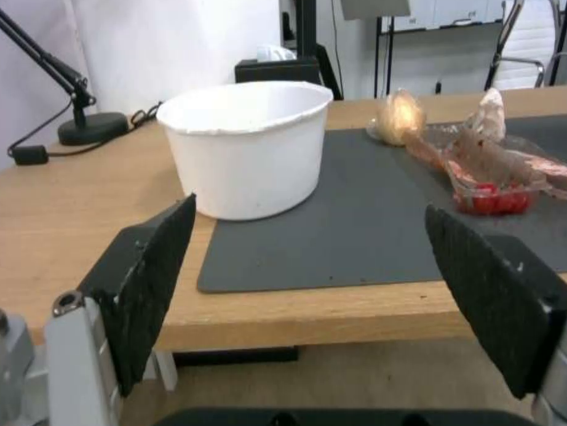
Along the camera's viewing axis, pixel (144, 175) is 508mm out.
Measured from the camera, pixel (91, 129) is 668mm away.
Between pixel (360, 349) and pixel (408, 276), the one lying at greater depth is pixel (360, 349).
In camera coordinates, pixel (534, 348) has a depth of 73mm.
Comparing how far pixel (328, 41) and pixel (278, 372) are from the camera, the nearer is pixel (278, 372).
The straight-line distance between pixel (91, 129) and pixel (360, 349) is 1089mm.
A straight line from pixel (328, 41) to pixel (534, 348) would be 3140mm long.
